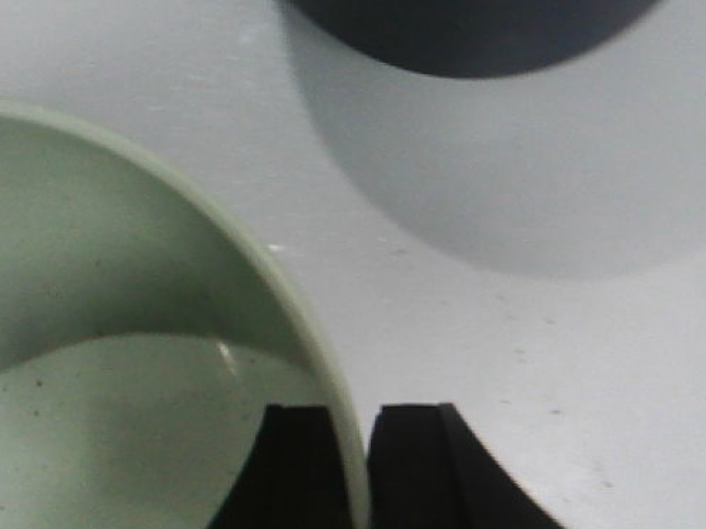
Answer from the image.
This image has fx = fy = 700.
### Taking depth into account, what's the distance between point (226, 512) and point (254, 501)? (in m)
0.004

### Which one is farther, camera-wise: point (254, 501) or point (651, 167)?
point (651, 167)

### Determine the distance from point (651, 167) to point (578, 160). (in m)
0.023

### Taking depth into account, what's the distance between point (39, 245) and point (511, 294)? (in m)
0.145

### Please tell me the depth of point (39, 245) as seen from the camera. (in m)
0.153

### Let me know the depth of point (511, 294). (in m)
0.233

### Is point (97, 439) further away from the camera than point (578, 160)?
No.

